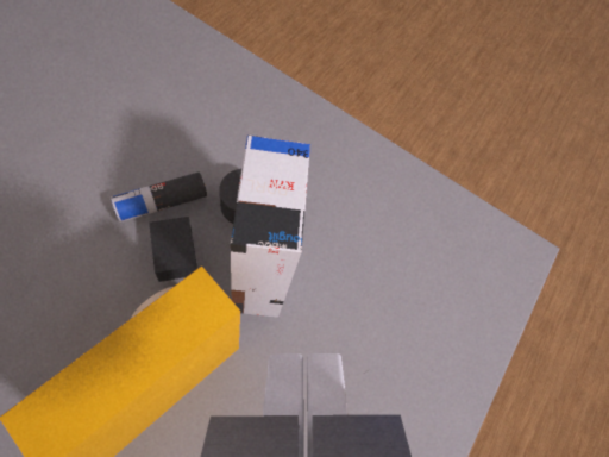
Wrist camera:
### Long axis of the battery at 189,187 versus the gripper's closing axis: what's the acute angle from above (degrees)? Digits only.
23

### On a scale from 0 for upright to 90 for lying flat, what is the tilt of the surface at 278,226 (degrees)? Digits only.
90

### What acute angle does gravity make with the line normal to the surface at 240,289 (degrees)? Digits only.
90

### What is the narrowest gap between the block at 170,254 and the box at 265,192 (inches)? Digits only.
1

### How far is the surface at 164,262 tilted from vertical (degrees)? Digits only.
90

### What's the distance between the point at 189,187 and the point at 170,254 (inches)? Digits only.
2

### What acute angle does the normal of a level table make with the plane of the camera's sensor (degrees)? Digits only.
64

